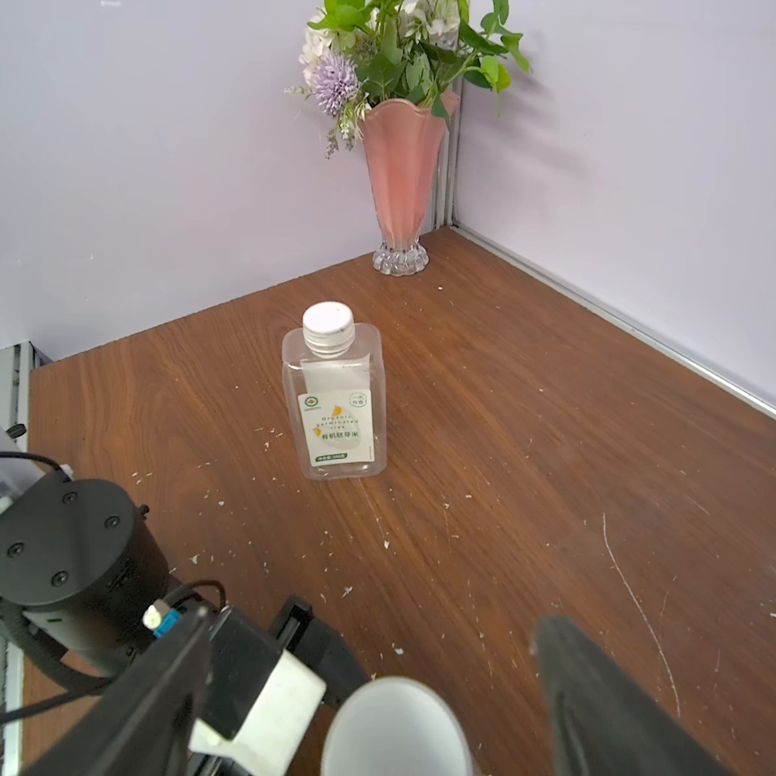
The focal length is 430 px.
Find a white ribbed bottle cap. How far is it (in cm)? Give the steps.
Location: (326, 319)
Edge pixels: (327, 301), (330, 357)
Size in pixels = sqrt((330 - 327)^2 + (357 - 301)^2) = 56 px
Actual size: about 4.4 cm
Distance from the camera = focal length * actual size / size in pixels = 430 * 4.4 / 56 = 33.8 cm
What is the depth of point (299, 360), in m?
0.341
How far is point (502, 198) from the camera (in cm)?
71.1
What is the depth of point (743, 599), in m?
0.337
